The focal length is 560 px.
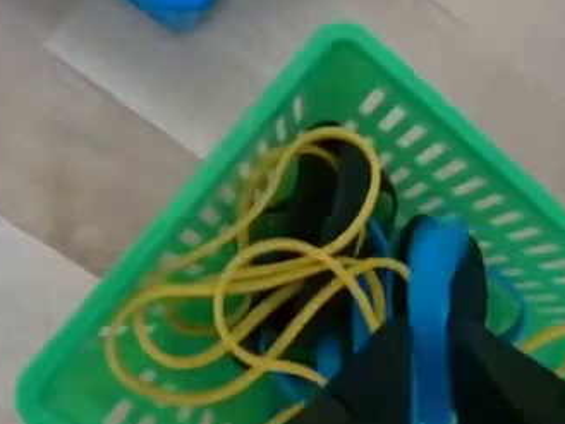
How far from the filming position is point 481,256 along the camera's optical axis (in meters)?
0.158

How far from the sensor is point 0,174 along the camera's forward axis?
18.1cm

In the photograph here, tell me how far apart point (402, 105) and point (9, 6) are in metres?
0.123

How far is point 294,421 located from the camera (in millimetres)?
64

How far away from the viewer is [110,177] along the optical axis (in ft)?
0.601

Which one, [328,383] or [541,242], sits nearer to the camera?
[328,383]

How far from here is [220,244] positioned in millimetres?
139

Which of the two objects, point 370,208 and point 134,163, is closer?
point 370,208

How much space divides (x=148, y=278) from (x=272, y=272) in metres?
0.027

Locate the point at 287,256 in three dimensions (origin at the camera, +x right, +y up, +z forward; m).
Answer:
(0.002, -0.011, 0.136)

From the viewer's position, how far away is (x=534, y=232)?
14.4 centimetres

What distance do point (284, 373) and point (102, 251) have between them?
74 millimetres

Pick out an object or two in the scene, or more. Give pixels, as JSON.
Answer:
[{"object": "blue rubber band", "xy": [428, 405]}]

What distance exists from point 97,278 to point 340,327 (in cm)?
8.2

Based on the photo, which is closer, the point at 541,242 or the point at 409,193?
the point at 541,242

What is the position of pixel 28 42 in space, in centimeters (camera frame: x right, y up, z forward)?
(-7.4, 5.0, 18.5)

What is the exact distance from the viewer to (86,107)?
0.606ft

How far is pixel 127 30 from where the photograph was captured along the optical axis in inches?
7.38
